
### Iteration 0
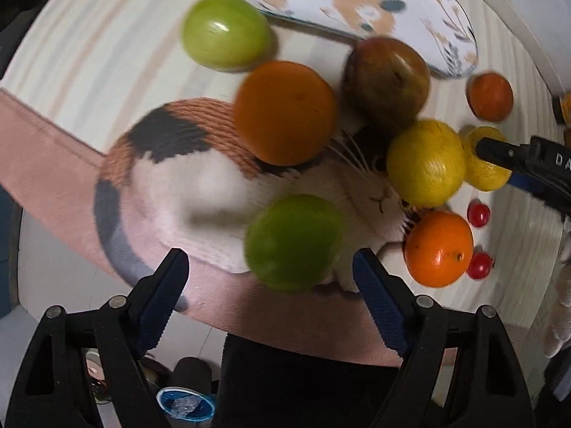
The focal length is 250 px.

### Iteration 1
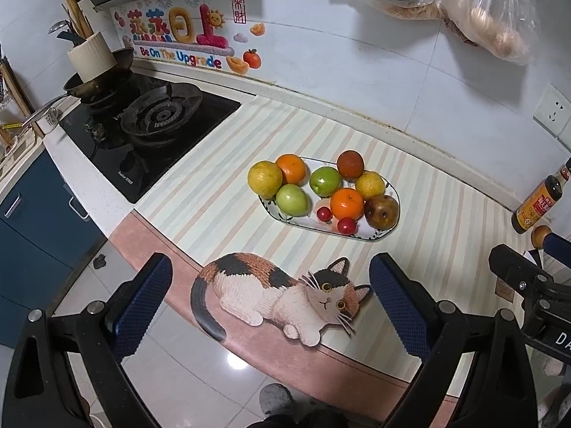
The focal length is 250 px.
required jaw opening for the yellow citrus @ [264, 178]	6 centimeters.
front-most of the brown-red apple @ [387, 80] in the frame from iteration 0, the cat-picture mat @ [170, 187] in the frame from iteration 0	The brown-red apple.
